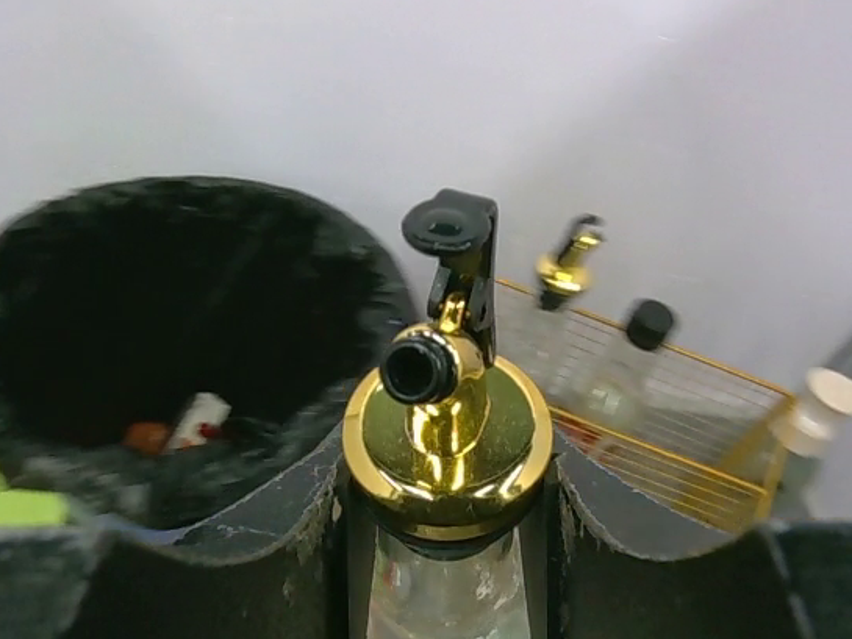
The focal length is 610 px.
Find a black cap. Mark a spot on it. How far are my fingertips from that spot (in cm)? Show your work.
Where the fingertips would meet: pixel (446, 418), depth ≈ 14.9 cm
Black cap: pixel (651, 322), depth ≈ 39.9 cm
Forward = object depth - fingertip depth = 39.9 - 14.9 = 25.0 cm
Right of the fingertips ≈ 13.0 cm
Down from the fingertips ≈ -3.2 cm
Distance = √(forward² + right² + down²) = √(25.0² + 13.0² + (-3.2)²) = 28.4 cm
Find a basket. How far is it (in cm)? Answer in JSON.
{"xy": [710, 397], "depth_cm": 75.4}
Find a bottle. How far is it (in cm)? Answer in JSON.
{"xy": [612, 389], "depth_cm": 45.1}
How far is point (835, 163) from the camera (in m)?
0.538
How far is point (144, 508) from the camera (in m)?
0.271
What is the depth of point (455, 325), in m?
0.096
